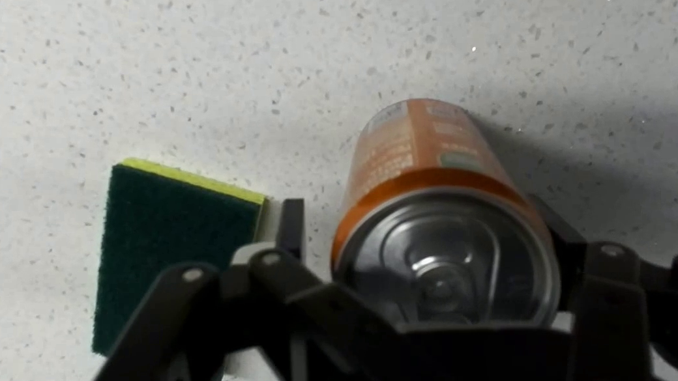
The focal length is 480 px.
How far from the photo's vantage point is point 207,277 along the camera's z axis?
0.366ft

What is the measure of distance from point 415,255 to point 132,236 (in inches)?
5.85

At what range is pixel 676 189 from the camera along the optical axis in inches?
8.26

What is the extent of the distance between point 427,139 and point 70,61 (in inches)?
6.56

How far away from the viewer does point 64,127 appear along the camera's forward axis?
8.71 inches

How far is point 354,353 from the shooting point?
8.3 centimetres

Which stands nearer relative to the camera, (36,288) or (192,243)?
(192,243)

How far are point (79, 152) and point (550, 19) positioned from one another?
0.713ft

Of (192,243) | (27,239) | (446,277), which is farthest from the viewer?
(27,239)

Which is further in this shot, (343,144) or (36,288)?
(36,288)

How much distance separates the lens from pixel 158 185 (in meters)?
0.210

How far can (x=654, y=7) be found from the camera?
0.616 feet

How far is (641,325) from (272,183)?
0.159 meters

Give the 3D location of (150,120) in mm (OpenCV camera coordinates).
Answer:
(-87, -33, 216)

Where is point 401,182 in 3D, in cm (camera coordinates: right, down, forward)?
(1.6, -0.2, 12.7)

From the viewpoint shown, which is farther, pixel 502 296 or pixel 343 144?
pixel 343 144

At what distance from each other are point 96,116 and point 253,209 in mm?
87

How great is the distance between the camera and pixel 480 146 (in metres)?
0.156

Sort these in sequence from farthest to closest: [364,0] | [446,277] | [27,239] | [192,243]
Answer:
[27,239]
[192,243]
[364,0]
[446,277]

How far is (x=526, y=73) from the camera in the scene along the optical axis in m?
0.199

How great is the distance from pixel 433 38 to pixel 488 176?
92 millimetres

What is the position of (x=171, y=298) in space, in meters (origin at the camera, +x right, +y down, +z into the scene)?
(-0.037, 0.024, 0.104)

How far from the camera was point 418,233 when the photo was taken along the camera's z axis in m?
0.127
